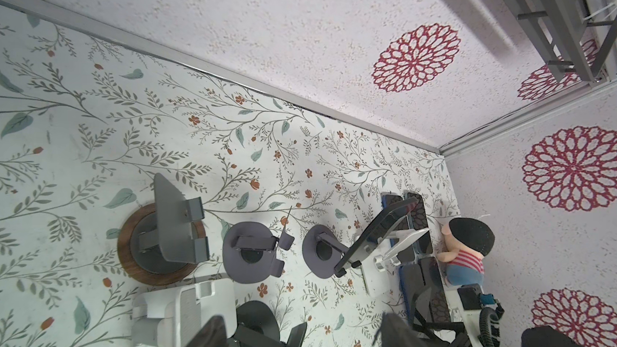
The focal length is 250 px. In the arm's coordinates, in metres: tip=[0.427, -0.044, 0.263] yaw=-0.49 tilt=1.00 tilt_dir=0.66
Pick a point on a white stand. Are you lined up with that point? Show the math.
White stand: at (172, 312)
Where the gripper would land if lowered vertically: (198, 313)
Gap right in the image ≈ -0.028 m
Gap up in the image ≈ 0.002 m
Image right, in the arm's axes = (cos(yaw), sin(yaw)) = (cos(-0.49), sin(-0.49)) = (0.882, -0.471)
Image up, in the arm's axes = (-sin(yaw), cos(yaw)) = (0.471, 0.882)
Move = gap right · image right + gap up · image up = -0.028 · (0.882, -0.471) + 0.002 · (0.471, 0.882) = (-0.024, 0.015) m
New position = tip + move = (0.427, -0.044) + (-0.024, 0.015) = (0.403, -0.029) m
Distance to move = √((-0.024)² + 0.015²) = 0.028 m
Lined up (within 0.02 m)? 0.028 ≥ 0.02, so no
